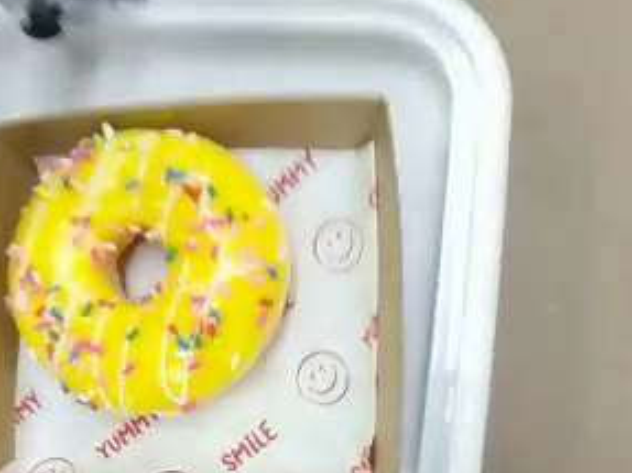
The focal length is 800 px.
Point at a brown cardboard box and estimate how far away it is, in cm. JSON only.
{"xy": [329, 119], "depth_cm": 25.0}
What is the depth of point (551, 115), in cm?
26.2
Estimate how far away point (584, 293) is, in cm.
25.6
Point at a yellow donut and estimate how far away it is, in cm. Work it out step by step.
Pixel: (166, 350)
Edge pixels: (140, 411), (158, 132)
Span in the image = √((158 - 140)² + (411 - 132)²) = 280 px
True span ≈ 8.9 cm
Distance from the camera = focal length · true span / span in the image = 800 · 8.9 / 280 = 25.4 cm
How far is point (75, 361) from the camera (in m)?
0.244
